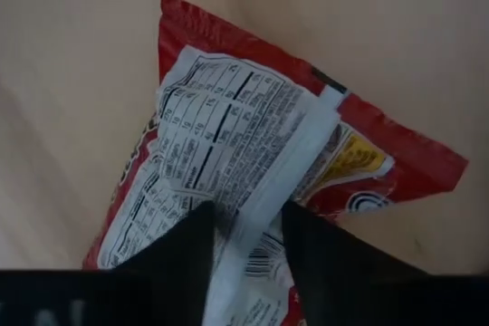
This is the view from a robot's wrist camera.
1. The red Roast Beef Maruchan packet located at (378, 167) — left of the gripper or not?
no
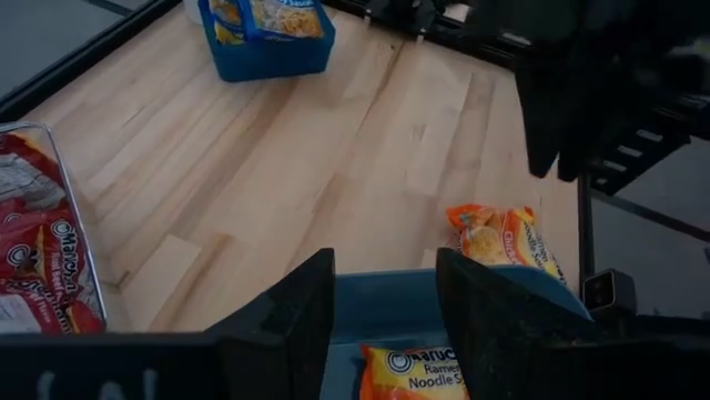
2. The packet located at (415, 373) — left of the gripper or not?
no
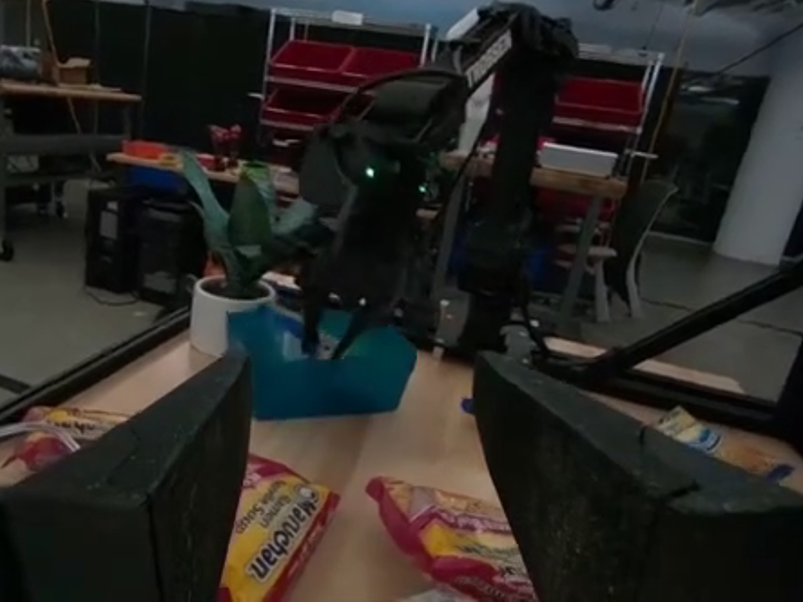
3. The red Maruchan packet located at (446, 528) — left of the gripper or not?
no
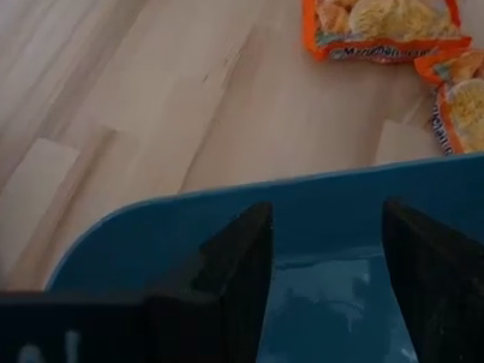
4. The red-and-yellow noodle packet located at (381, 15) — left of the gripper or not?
no
